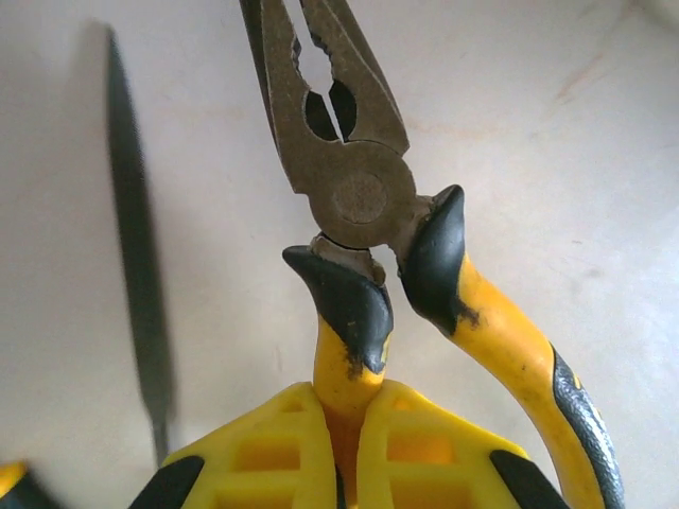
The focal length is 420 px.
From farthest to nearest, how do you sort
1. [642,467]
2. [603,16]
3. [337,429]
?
[642,467]
[603,16]
[337,429]

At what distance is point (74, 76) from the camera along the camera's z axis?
0.297ft

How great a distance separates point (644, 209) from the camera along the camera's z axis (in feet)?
0.350

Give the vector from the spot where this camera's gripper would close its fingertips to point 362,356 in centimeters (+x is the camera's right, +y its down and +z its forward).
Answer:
(0.3, -1.6, -1.6)

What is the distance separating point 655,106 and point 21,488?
0.190 metres

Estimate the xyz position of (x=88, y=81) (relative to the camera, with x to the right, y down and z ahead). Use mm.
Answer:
(-55, -38, 91)

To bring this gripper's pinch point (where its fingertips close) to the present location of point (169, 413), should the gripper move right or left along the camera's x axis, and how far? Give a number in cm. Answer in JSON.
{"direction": "left", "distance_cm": 4.7}

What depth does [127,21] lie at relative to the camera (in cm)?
8.9

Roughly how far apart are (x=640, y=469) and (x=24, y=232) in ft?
0.597

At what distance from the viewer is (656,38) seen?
3.82 inches

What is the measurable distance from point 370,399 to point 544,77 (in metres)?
0.083

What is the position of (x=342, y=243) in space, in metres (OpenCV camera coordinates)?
(0.000, -0.002, 0.076)

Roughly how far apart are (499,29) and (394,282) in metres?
0.064

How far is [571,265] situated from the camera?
0.109 m

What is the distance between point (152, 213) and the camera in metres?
0.098

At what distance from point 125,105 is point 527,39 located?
93mm

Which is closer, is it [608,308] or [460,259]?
[460,259]

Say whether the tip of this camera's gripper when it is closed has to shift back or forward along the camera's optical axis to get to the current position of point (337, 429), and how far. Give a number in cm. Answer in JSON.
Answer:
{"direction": "back", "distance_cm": 2.3}

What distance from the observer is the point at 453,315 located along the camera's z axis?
0.077 m

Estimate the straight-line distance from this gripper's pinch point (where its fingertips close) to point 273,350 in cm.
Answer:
2.6

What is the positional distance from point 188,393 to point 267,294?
0.115 ft

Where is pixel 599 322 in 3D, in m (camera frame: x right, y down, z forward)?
(0.071, 0.019, 0.113)

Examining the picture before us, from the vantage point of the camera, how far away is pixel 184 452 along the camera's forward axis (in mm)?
65

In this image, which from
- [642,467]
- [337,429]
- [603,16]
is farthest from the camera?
[642,467]

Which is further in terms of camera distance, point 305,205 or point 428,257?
point 305,205

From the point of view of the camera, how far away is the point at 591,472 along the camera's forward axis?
0.079 meters

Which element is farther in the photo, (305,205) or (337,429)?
(305,205)
